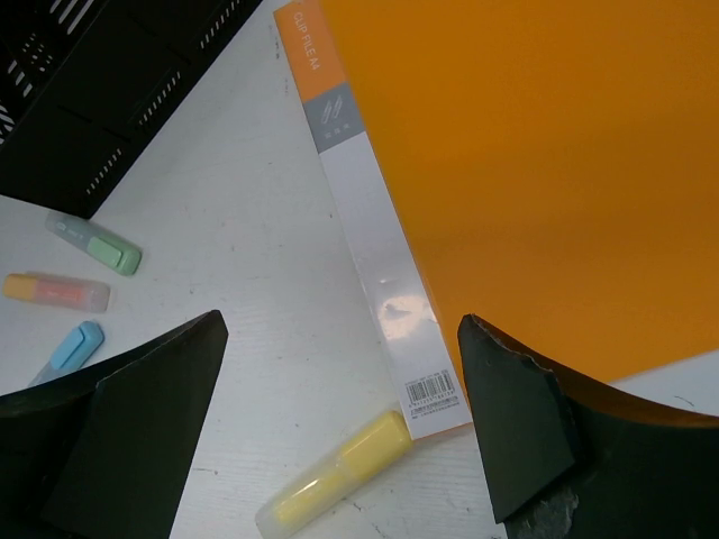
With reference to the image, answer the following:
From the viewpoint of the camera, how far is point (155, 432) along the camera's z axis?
10.1 cm

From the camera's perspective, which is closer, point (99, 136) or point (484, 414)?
point (484, 414)

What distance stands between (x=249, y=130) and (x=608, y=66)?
0.798 feet

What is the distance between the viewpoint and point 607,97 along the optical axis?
241mm

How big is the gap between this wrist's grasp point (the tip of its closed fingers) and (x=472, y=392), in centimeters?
4.7

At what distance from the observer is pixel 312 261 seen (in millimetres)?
300

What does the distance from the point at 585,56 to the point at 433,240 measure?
0.447ft

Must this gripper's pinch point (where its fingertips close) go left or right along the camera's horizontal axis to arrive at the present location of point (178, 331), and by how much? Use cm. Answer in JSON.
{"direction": "left", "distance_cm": 4.5}

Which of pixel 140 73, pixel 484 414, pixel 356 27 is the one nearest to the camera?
pixel 484 414

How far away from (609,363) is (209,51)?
36.5cm

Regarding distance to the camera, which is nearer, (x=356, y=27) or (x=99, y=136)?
(x=356, y=27)

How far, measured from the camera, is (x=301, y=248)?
0.304 m

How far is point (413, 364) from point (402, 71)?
18.8 cm

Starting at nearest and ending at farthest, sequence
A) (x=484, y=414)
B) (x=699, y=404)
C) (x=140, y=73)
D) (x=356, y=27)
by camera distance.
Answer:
(x=484, y=414) < (x=699, y=404) < (x=356, y=27) < (x=140, y=73)

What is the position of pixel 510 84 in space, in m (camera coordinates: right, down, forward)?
(0.090, -0.115, 0.262)

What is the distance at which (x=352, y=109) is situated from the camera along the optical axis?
290 mm

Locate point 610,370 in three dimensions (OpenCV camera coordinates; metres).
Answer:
(0.127, 0.047, 0.221)

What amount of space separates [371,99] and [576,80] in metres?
0.123

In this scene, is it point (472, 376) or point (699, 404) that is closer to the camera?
point (472, 376)

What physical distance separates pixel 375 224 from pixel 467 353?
0.142m

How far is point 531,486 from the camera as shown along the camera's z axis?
8.9 centimetres

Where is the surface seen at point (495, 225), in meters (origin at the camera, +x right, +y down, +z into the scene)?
(0.078, -0.029, 0.252)

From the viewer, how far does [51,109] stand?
31.1cm

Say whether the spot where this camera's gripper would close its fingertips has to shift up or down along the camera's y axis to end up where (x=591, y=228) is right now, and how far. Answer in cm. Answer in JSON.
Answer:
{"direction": "up", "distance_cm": 4.2}

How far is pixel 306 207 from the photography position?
30.8 centimetres

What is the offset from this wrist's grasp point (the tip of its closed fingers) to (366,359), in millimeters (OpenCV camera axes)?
(11, 35, 124)

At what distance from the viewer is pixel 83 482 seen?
0.246ft
